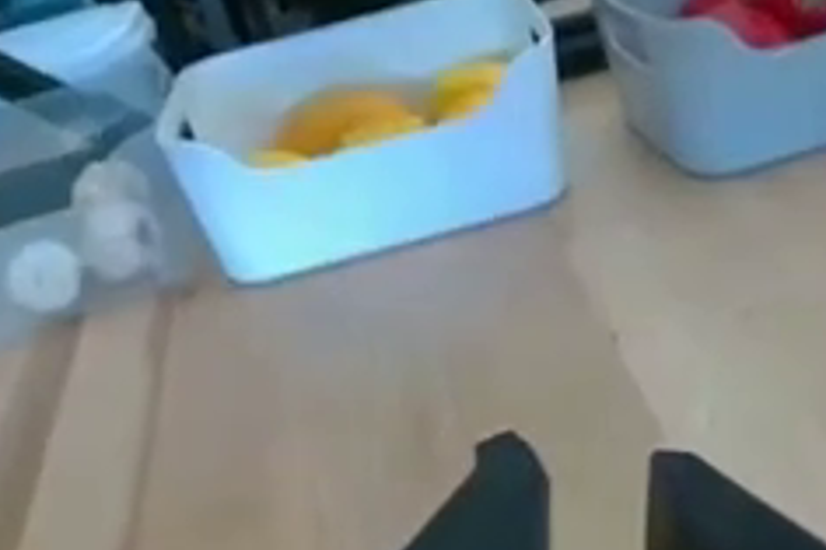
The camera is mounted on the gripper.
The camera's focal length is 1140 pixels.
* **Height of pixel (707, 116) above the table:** 0.033 m
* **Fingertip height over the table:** 0.170 m
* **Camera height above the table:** 0.241 m
